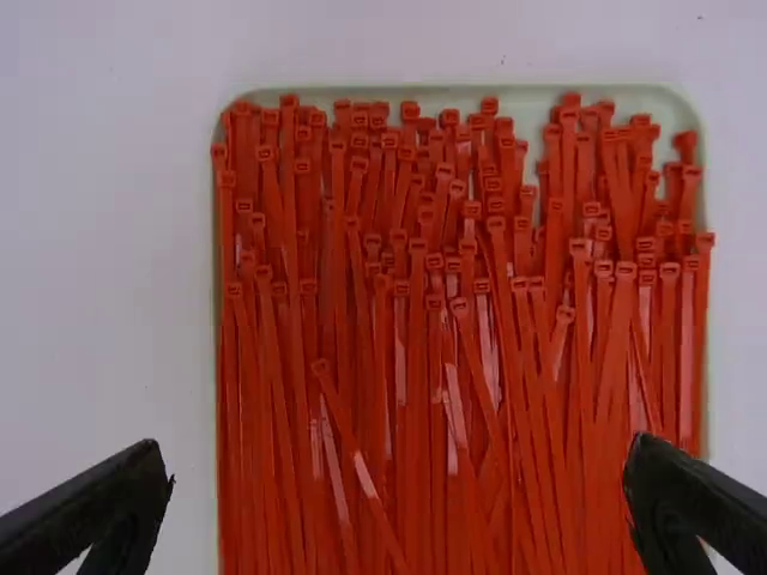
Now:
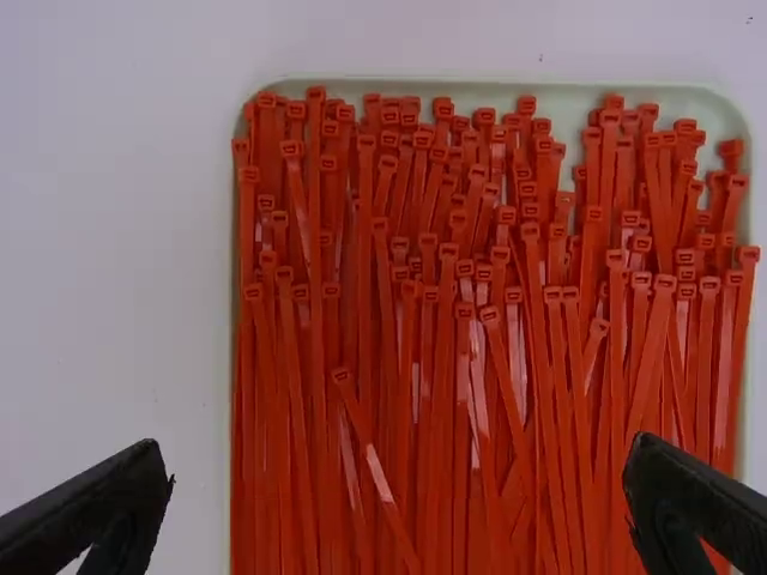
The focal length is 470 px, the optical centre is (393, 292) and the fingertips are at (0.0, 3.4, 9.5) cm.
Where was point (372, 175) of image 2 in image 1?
[344, 176]
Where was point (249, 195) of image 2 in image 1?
[228, 199]
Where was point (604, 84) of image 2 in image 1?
[563, 84]
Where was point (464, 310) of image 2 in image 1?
[435, 302]
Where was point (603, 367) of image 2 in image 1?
[570, 352]
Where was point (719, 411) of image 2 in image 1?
[684, 396]
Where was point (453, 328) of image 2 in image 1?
[425, 319]
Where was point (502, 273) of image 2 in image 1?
[471, 265]
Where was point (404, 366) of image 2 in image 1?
[379, 356]
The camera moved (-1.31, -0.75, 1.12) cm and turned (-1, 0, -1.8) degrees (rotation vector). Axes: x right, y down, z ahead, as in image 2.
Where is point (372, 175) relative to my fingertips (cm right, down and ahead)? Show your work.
Match in image 1: (344, 176)
Lens distortion: small
Corrected for the turn = (344, 176) rotated by (1, 0, 1.8) degrees = (348, 166)
Disparity in x = 348 - 372 = -24 px
Pixels from centre = 348 - 393 = -45 px
Depth = (focal length × move right - pixels from centre × move ahead) / disparity = (470 × (-1.31) - (-45) × 1.12) / (-24) = (-615.7 - (-50.4)) / (-24) = -565.3 / (-24) = 23.6 cm
Right of the camera = (x - centre x) × depth / focal length = (372 - 393) × 23.6 / 470 = -1.1 cm
Down from the camera = (y - centre y) × depth / focal length = (175 - 292) × 23.6 / 470 = -5.9 cm
Offset = (right, down, depth) - fingertips = (-1.1, -5.9, 23.6) - (0.0, 3.4, 9.5) = (-1.1, -9.3, 14.1) cm
Would the fingertips close on that exact spot? no
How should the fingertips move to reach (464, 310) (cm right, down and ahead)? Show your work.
Match in image 1: (435, 302)
Lens distortion: small
Corrected for the turn = (435, 302) rotated by (1, 0, 1.8) degrees = (435, 295)
Disparity in x = 435 - 464 = -29 px
Pixels from centre = 435 - 393 = 42 px
Depth = (focal length × move right - pixels from centre × move ahead) / disparity = (470 × (-1.31) - 42 × 1.12) / (-29) = (-615.7 - 47.04) / (-29) = -662.74 / (-29) = 22.9 cm
Right of the camera = (x - centre x) × depth / focal length = (464 - 393) × 22.9 / 470 = 3.5 cm
Down from the camera = (y - centre y) × depth / focal length = (310 - 292) × 22.9 / 470 = 0.9 cm
Offset = (right, down, depth) - fingertips = (3.5, 0.9, 22.9) - (0.0, 3.4, 9.5) = (3.5, -2.5, 13.4) cm
Would the fingertips close on that exact spot? no
